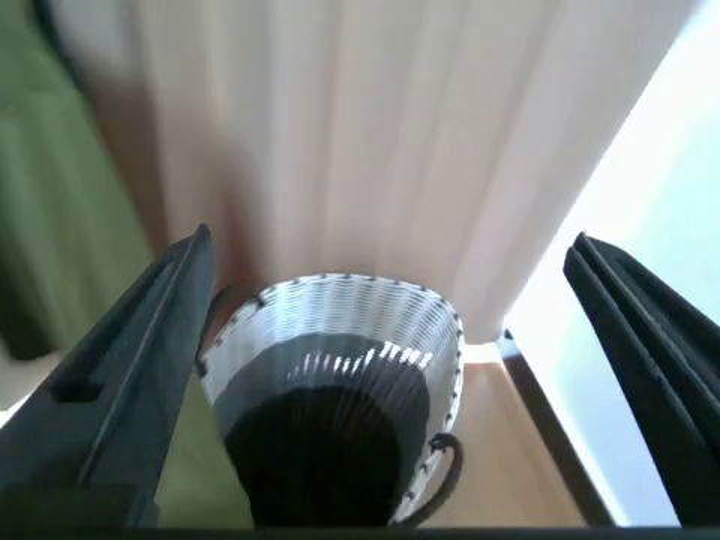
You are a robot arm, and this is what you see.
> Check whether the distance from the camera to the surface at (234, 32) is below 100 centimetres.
yes
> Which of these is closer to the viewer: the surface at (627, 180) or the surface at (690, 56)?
the surface at (690, 56)
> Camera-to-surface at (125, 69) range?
56.3 centimetres
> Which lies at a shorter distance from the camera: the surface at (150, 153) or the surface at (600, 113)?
the surface at (150, 153)
